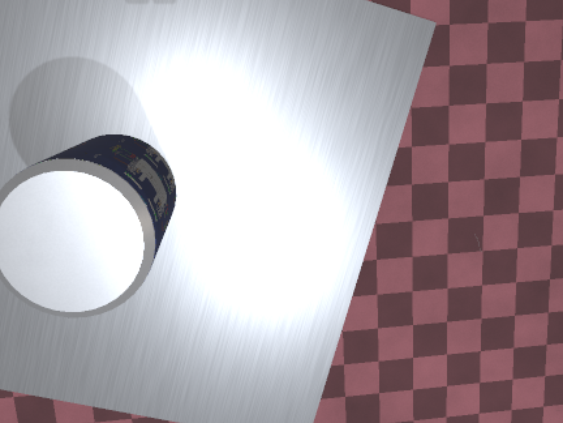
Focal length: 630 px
Find the depth of point x=422, y=118.
38.1cm
Let me know the depth of the can at x=82, y=226.
25.2cm
please estimate depth for point x=230, y=219
38.1cm
Report the point-to-point distance between the can at x=82, y=226 and point x=503, y=169.
26.0cm
Depth reading at point x=420, y=8?
36.8cm
camera to point x=84, y=384 distance pls
39.5cm
Work out how far point x=557, y=396 is from point x=422, y=118.
21.8cm
